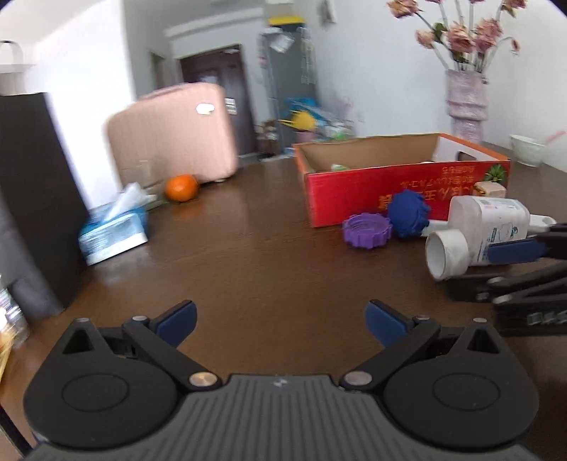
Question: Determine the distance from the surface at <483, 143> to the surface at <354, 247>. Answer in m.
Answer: Just about 0.827 metres.

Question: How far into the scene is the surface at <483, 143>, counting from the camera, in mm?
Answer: 689 millimetres from the camera.

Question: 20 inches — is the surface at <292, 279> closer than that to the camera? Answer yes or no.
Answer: yes

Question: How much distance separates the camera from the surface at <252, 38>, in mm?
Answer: Approximately 3697 millimetres.

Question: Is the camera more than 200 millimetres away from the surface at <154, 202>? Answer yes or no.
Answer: yes

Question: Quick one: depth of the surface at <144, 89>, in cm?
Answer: I'd say 245.0 centimetres.

